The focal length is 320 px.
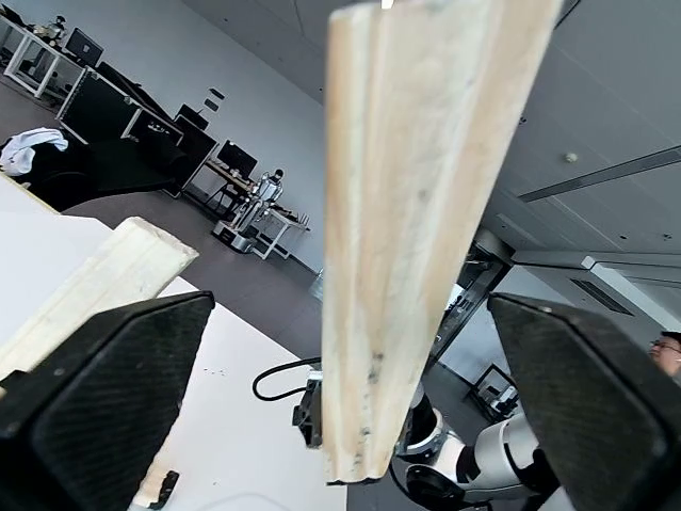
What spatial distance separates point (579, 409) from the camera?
61 mm

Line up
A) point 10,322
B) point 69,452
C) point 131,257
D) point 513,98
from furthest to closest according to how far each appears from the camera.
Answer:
point 10,322 > point 131,257 > point 513,98 > point 69,452

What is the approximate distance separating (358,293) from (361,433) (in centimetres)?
8.1

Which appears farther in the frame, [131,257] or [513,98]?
[131,257]

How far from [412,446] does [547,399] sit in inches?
13.11

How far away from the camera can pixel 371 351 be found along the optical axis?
10.7 centimetres

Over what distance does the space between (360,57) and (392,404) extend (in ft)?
0.392

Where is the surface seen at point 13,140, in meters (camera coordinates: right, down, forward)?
(-1.202, -0.422, 1.227)

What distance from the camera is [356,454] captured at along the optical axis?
0.151m

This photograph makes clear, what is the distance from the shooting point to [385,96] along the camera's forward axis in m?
0.067

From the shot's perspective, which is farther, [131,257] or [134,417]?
[131,257]

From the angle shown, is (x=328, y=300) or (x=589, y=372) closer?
(x=589, y=372)

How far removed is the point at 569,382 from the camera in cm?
6.4

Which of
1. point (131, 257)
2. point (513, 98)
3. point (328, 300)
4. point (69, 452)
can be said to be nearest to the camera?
point (69, 452)

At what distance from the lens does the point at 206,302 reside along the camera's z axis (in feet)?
0.299

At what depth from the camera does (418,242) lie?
0.090 m

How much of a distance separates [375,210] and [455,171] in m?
0.023

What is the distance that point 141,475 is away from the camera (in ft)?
0.205

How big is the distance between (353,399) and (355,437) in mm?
31

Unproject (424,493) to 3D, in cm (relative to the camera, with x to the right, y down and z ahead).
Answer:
(9.8, 27.7, 35.6)

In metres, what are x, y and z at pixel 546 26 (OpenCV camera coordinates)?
(0.039, -0.043, 0.063)

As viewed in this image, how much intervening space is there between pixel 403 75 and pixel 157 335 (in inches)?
2.89

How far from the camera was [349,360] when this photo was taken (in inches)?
4.35
